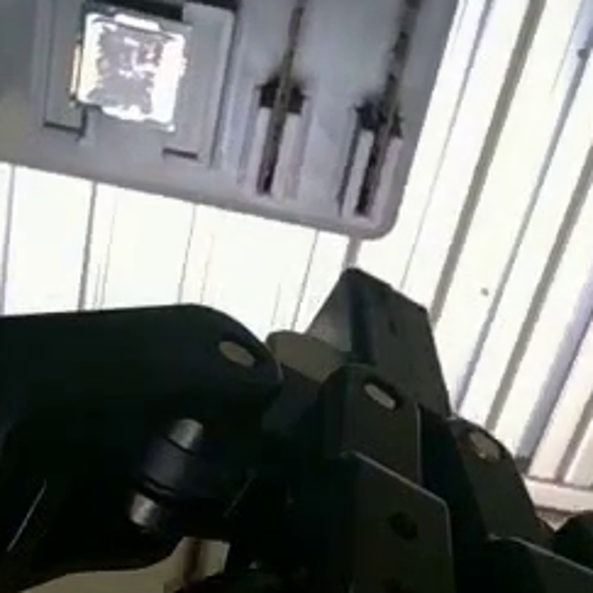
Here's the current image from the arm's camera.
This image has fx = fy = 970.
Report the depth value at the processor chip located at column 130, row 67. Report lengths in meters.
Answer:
0.328 meters
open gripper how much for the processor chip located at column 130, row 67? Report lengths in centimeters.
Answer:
3.5 centimeters
